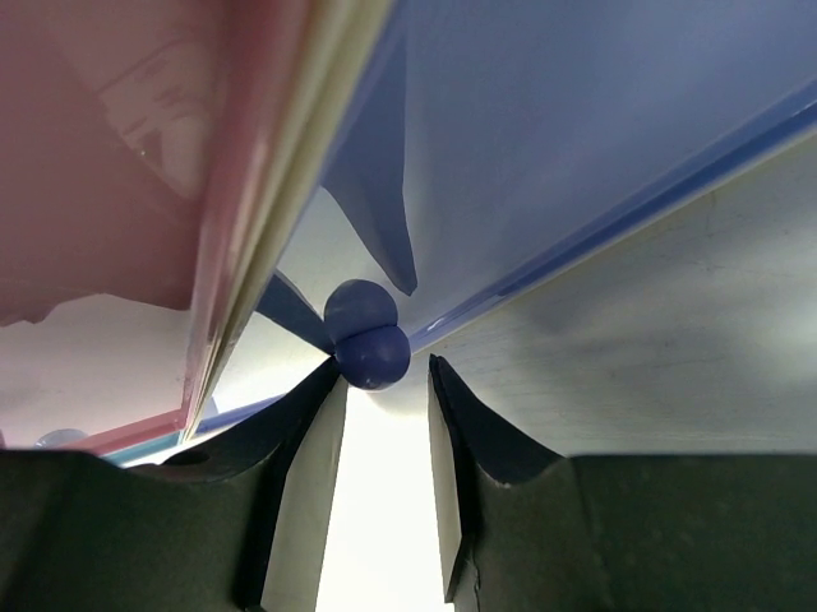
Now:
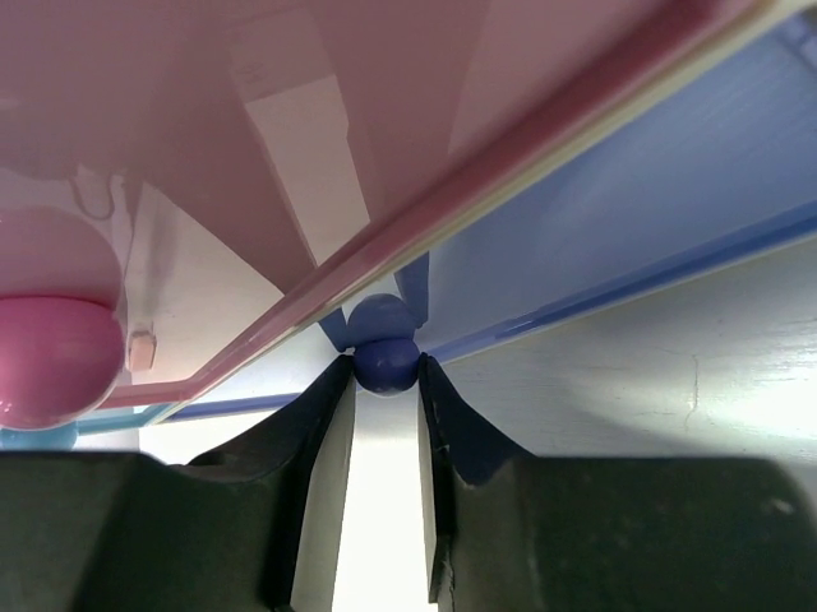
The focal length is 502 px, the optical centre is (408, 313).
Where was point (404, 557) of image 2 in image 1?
hidden
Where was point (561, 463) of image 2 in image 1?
on the gripper
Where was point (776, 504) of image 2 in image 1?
on the gripper
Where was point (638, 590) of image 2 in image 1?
on the gripper
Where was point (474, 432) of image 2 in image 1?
on the gripper
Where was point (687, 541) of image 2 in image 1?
on the gripper
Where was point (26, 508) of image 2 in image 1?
on the gripper
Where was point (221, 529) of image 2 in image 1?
on the gripper
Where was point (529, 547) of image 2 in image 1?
on the gripper
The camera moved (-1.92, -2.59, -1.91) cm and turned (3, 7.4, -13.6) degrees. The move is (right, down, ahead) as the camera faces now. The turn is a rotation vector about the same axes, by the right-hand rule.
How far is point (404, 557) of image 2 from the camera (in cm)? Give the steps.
In image 1: hidden, so can't triangulate
Depth by eye ~ 19.9 cm
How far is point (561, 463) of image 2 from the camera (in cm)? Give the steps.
In image 1: it moves with the camera, so can't triangulate
Depth by eye ~ 3.4 cm
